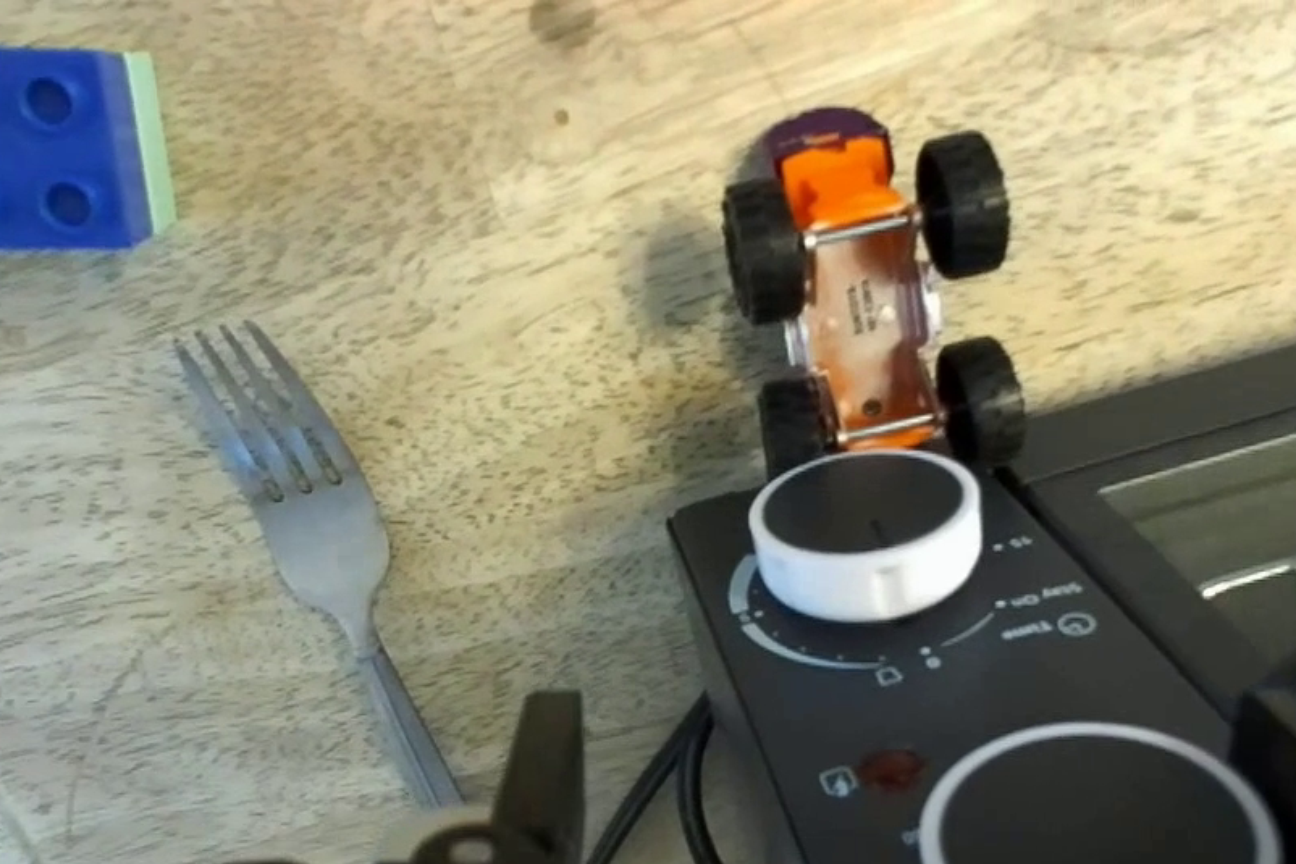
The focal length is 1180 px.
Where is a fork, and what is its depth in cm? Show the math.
Location: (328, 515)
Edge pixels: (288, 587), (387, 532)
Span in pixels = √((387 − 288)² + (587 − 532)²) = 113 px
Actual span ≈ 2.7 cm
Distance from the camera = focal length × actual span / span in pixels = 1180 × 2.7 / 113 = 28.2 cm
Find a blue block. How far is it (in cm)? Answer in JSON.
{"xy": [28, 155], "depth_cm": 19.7}
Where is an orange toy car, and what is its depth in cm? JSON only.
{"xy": [862, 307], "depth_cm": 24.5}
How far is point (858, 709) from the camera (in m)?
0.20
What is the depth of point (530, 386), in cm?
27.2
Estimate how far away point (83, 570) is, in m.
0.27
